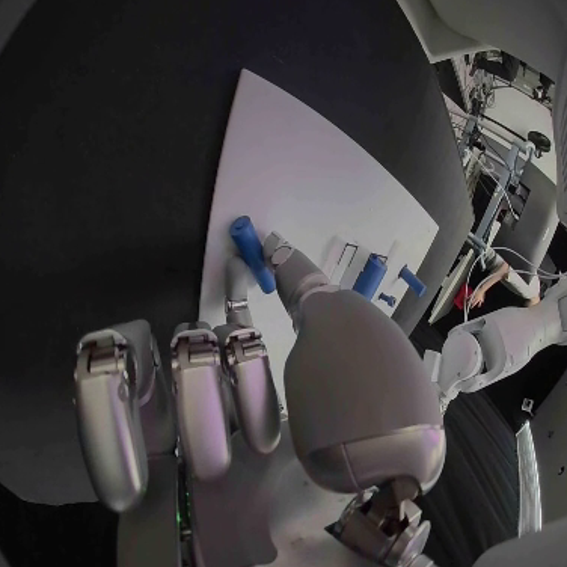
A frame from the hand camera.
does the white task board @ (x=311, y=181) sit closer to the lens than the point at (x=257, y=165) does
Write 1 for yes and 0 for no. 0
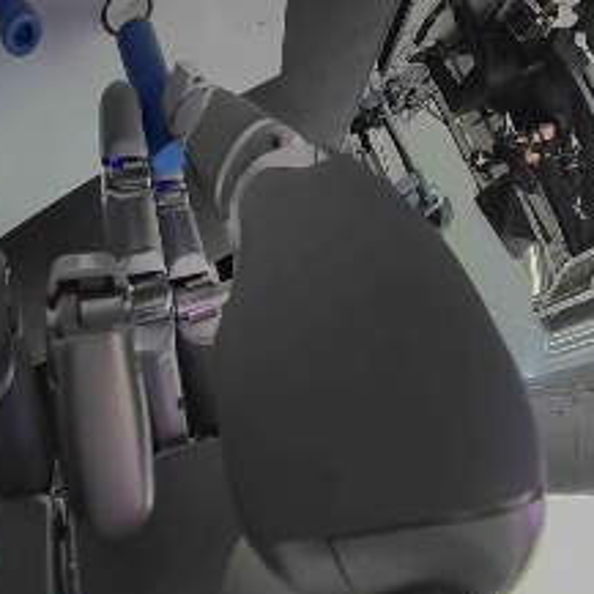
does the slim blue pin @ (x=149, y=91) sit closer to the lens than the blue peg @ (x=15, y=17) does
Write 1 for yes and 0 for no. 0
